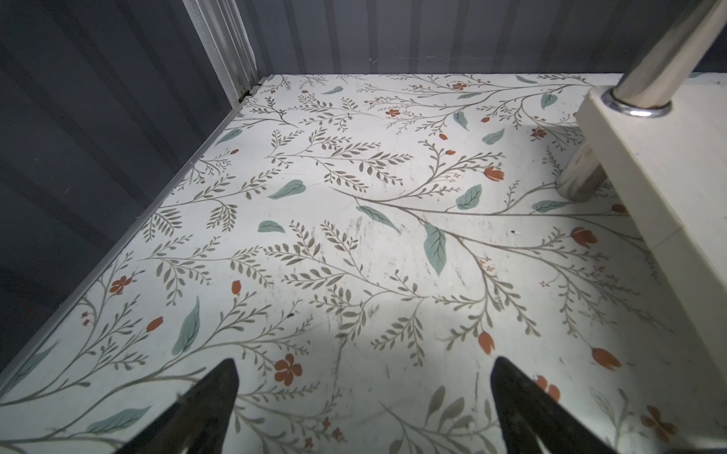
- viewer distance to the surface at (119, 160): 264 mm
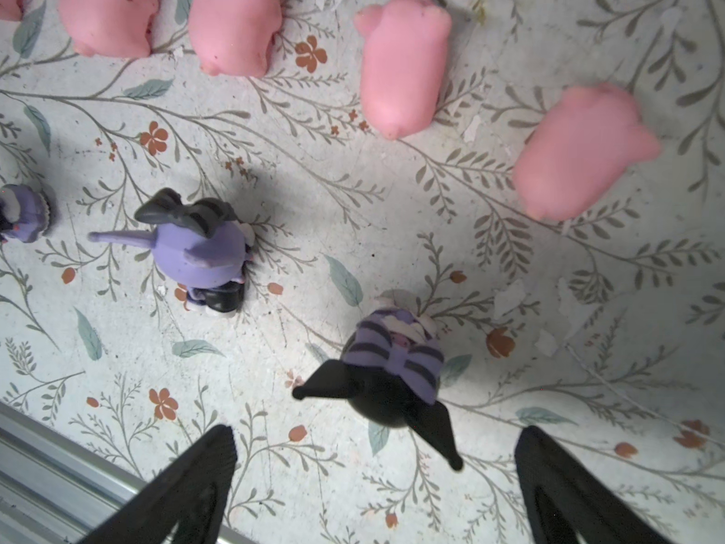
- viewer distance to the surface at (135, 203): 166 mm
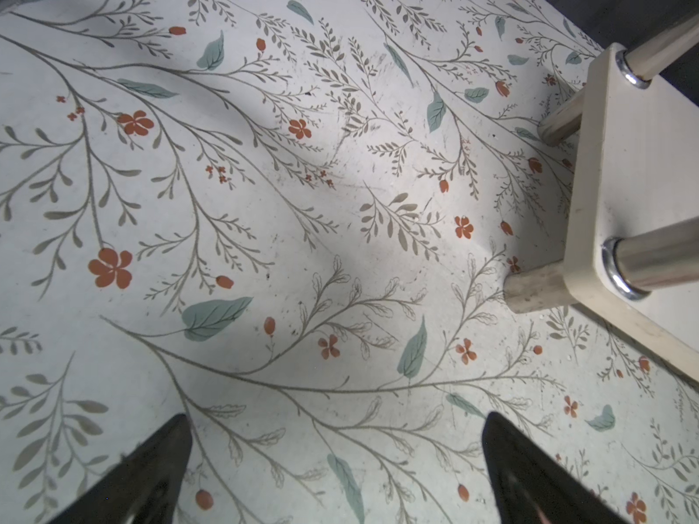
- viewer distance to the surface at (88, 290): 127 mm
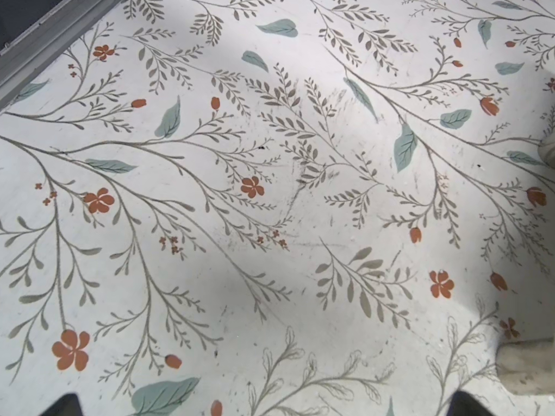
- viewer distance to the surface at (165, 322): 191 mm
